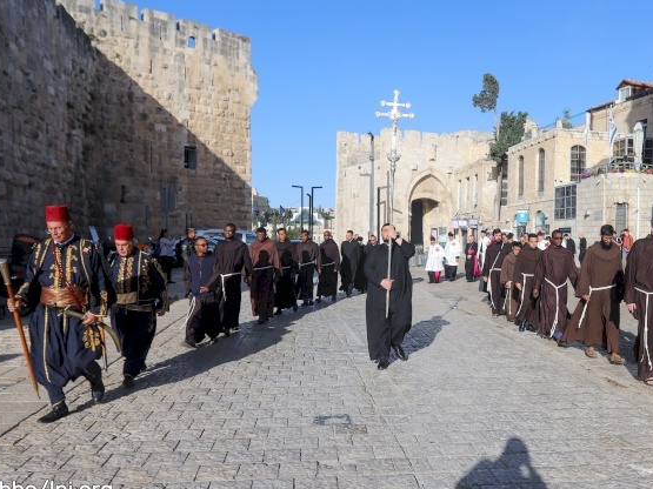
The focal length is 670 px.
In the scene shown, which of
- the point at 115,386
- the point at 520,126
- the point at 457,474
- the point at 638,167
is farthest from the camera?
the point at 520,126

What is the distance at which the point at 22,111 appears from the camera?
17.4 m

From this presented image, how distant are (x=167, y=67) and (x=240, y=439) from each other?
25.6 meters

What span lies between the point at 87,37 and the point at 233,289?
17.3m

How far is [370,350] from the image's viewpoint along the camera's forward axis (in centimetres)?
746

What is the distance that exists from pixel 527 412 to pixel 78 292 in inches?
146

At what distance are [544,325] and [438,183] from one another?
3996 cm

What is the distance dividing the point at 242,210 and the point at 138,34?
8461 millimetres

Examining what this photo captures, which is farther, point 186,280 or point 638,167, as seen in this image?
point 638,167

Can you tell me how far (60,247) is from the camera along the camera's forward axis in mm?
5721

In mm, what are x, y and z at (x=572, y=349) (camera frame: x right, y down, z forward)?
(3312, 1426, 8638)

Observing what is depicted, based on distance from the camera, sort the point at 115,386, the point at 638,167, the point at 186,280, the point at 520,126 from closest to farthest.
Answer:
the point at 115,386
the point at 186,280
the point at 638,167
the point at 520,126

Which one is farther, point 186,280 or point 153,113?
point 153,113

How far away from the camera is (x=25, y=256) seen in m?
12.4

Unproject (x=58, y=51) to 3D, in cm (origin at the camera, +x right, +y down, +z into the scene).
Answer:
(-738, -541, 2003)

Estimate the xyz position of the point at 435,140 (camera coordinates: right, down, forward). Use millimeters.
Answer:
(8062, -7649, 48415)

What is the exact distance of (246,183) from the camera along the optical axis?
31.3 m

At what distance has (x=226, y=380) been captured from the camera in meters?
6.79

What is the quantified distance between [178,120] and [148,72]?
217cm

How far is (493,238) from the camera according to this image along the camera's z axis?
17.0 m

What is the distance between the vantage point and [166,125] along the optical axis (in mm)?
28290

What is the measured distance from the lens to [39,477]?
4066 millimetres
